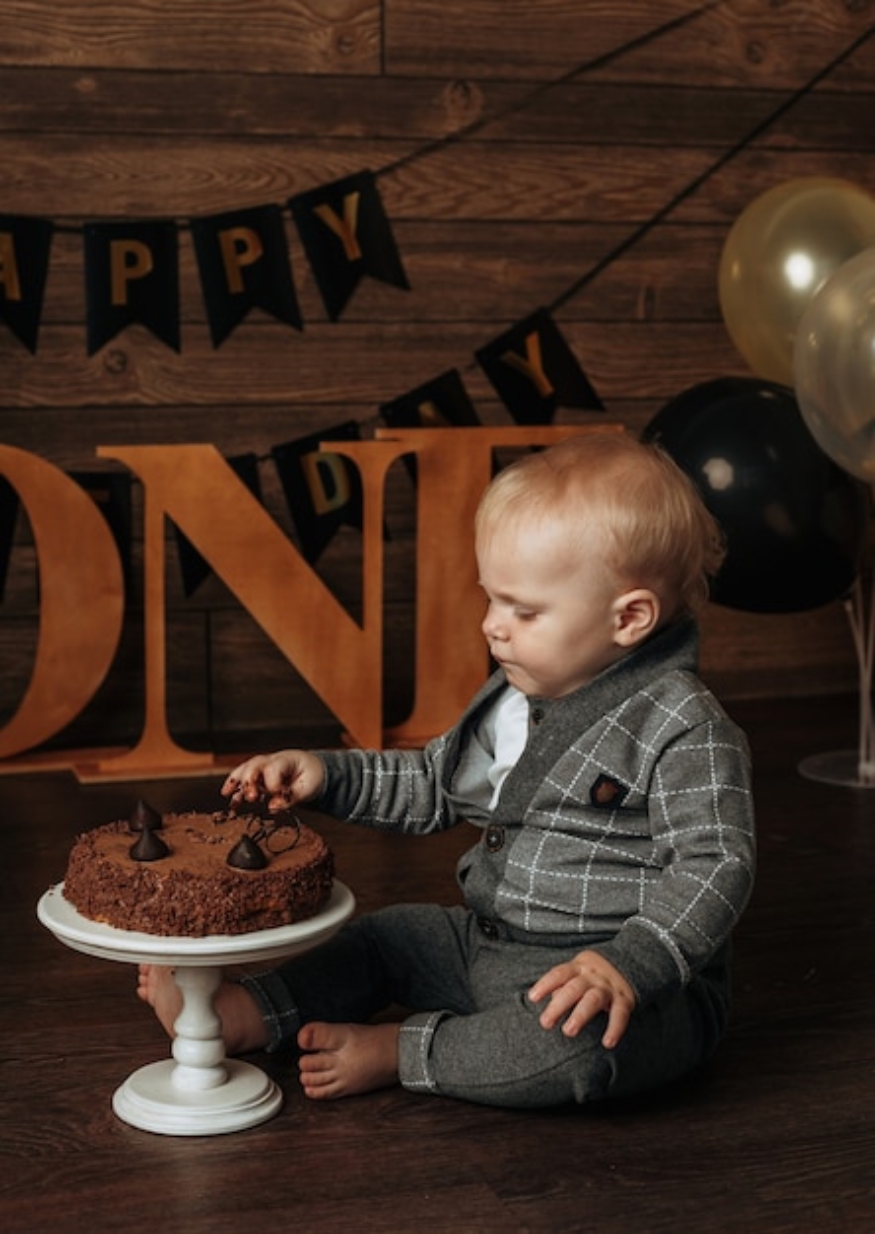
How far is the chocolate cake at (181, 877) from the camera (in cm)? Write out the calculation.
Edges: (64, 873), (334, 873)
Physical span ≈ 21.4 cm
Span in pixels = 334 - 64 = 270 px
Focal length ≈ 1850 px
Distance from the camera = focal length × physical span / span in pixels = 1850 × 21.4 / 270 = 146.6 cm
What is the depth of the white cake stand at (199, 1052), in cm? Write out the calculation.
Edges: (37, 911), (354, 911)
Physical span ≈ 26.2 cm
Span in pixels = 354 - 37 = 317 px
Distance from the camera = focal length × physical span / span in pixels = 1850 × 26.2 / 317 = 152.9 cm
